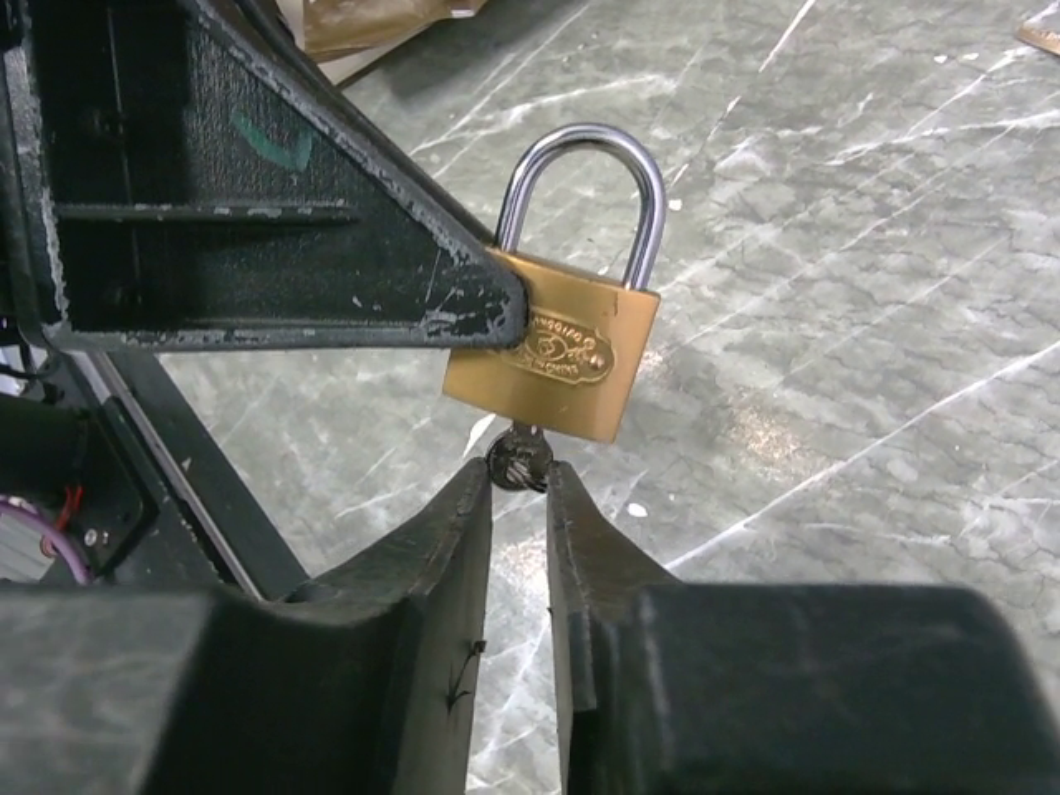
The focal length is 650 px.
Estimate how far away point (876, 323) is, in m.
0.249
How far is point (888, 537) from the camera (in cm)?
22.5
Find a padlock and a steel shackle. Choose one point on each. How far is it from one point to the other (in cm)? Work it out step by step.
Padlock: at (565, 381), depth ≈ 12.4 cm
Steel shackle: at (608, 139), depth ≈ 11.9 cm
Difference across the image ≈ 4.5 cm
Depth difference = 12.4 − 11.9 = 0.5 cm
Distance = √(difference across the image² + depth difference²) = √(4.5² + 0.5²) = 4.5 cm
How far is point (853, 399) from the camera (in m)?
0.244
